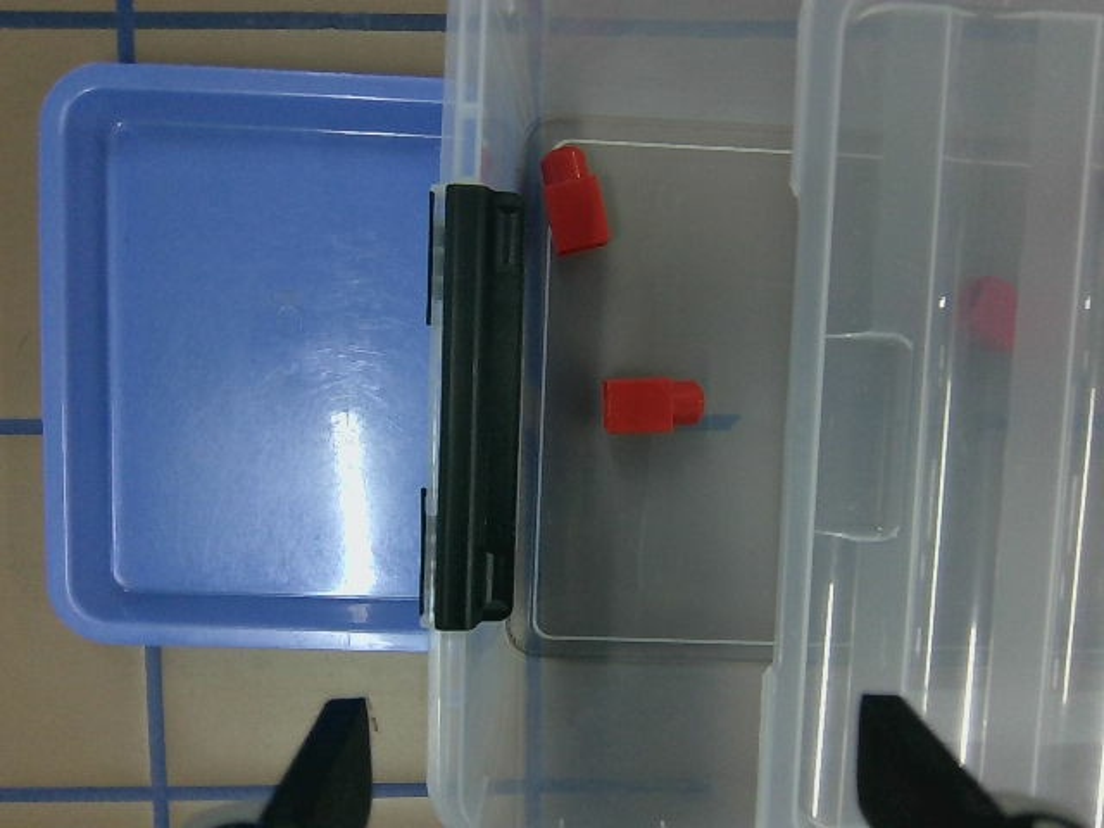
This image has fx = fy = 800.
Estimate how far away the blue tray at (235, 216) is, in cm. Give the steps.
Physical size ≈ 33.2 cm
Edge pixels: (224, 644), (243, 72)
Size in pixels = √((243 - 224)² + (644 - 72)²) = 572 px
Depth = focal length · physical size / size in pixels = 800 · 33.2 / 572 = 46.4 cm
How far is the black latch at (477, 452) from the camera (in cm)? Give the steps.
Physical size ≈ 17.6 cm
Edge pixels: (471, 628), (487, 188)
Size in pixels = √((487 - 471)² + (628 - 188)²) = 440 px
Depth = focal length · physical size / size in pixels = 800 · 17.6 / 440 = 32.0 cm
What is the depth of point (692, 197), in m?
0.48
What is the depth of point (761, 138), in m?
0.48
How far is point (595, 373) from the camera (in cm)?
49.1
